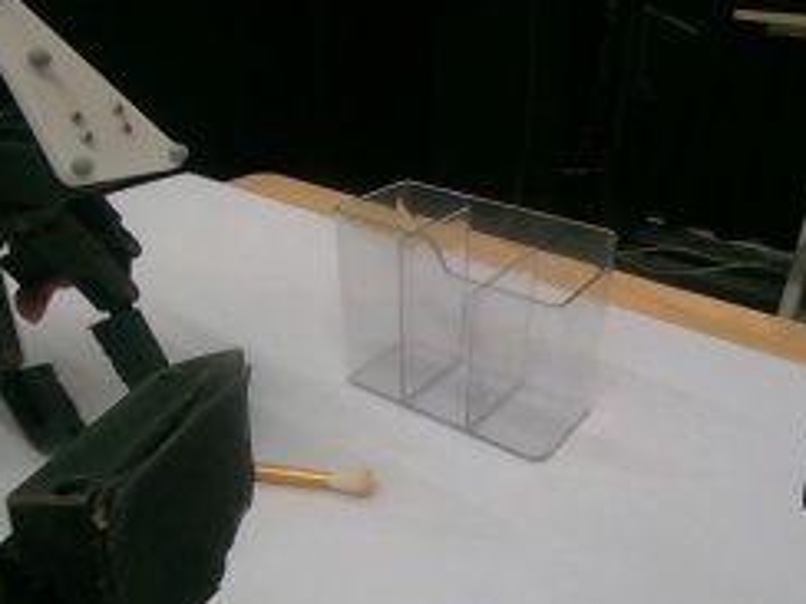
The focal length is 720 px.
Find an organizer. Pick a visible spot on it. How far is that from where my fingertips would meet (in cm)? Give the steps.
Where the fingertips would meet: at (514, 401), depth ≈ 11.2 cm
Organizer: at (440, 344), depth ≈ 35.0 cm
Ahead = object depth − fingertip depth = 35.0 − 11.2 = 23.8 cm
Right of the fingertips ≈ -1.7 cm
Down from the fingertips ≈ -1.3 cm
Distance = √(ahead² + right² + down²) = √(23.8² + (-1.7)² + (-1.3)²) = 23.9 cm
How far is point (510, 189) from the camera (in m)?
1.59
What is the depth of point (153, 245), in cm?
56.1
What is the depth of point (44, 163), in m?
0.26
